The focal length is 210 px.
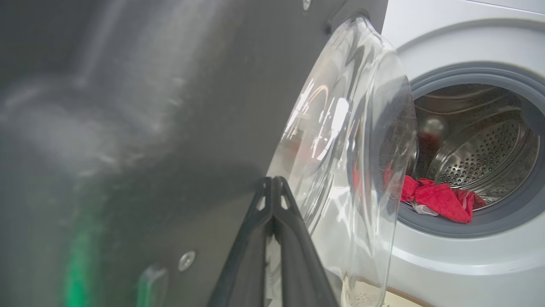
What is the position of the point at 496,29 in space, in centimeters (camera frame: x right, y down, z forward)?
(33.3, -17.9, 28.6)

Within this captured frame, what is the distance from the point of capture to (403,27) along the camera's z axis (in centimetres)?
32.5

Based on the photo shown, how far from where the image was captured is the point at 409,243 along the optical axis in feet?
1.53

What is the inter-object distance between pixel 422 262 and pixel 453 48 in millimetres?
439

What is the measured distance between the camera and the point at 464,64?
0.32 m

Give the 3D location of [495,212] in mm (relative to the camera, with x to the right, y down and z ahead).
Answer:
(441, 125, 387)

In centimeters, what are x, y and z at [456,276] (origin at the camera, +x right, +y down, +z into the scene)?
(38.8, 26.9, 41.7)

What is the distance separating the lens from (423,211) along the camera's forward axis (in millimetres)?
464

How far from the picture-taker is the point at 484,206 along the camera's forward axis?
16.66 inches

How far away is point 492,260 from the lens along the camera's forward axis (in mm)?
387

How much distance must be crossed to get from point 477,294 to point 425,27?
0.54 m

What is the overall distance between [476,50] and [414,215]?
33.8cm

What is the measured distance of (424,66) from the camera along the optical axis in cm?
34.3

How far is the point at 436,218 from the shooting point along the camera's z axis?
17.59 inches

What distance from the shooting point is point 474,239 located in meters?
0.40
